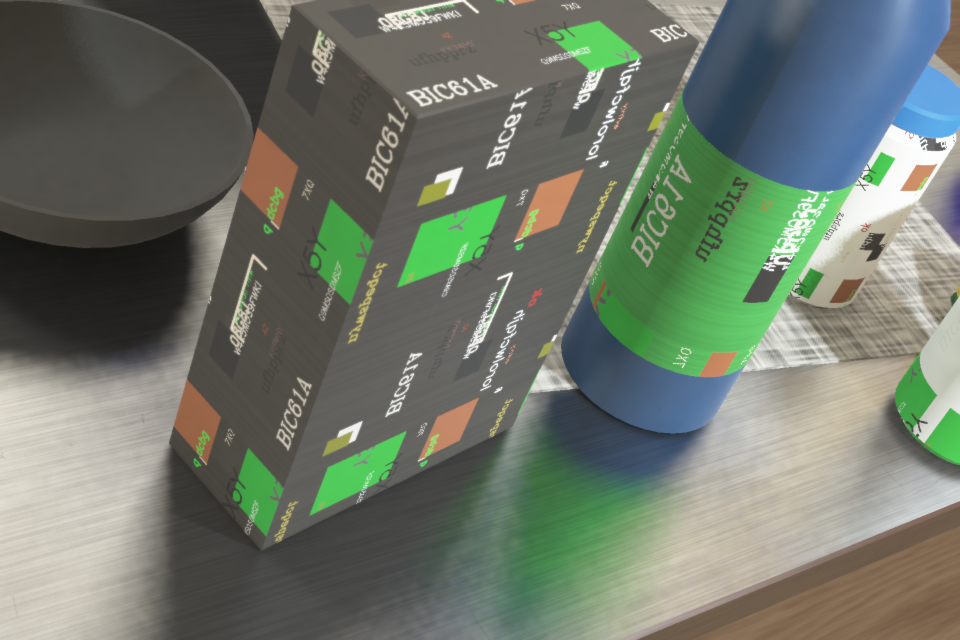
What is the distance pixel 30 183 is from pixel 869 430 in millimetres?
447

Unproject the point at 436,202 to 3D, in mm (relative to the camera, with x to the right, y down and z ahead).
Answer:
(-15, -40, 524)

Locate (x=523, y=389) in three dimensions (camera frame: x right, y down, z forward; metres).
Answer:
(0.020, 0.032, 0.696)

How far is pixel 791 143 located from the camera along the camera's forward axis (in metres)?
0.637

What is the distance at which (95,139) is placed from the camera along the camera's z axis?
769mm

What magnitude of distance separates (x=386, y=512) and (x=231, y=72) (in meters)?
0.320

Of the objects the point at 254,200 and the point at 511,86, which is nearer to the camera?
the point at 511,86

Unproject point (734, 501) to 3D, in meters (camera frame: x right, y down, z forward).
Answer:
(0.122, 0.087, 0.731)

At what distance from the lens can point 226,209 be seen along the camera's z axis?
769 mm

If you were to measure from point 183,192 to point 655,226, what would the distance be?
0.766ft

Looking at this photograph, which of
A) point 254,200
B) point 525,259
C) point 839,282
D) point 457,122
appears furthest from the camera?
point 839,282

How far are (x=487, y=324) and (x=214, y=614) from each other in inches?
6.20

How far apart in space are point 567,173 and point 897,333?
0.372 metres

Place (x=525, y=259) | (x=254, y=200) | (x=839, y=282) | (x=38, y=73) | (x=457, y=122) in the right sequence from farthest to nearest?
(x=839, y=282)
(x=38, y=73)
(x=525, y=259)
(x=254, y=200)
(x=457, y=122)

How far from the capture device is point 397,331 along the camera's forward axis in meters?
0.569

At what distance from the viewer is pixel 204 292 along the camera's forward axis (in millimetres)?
718

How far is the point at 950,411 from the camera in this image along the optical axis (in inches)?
30.99

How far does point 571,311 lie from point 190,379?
247 mm

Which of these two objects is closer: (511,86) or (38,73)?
(511,86)

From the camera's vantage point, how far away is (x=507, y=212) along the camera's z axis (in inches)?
22.29

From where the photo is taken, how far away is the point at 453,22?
1.741 ft

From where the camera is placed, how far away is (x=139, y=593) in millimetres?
582

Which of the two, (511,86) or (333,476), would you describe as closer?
(511,86)
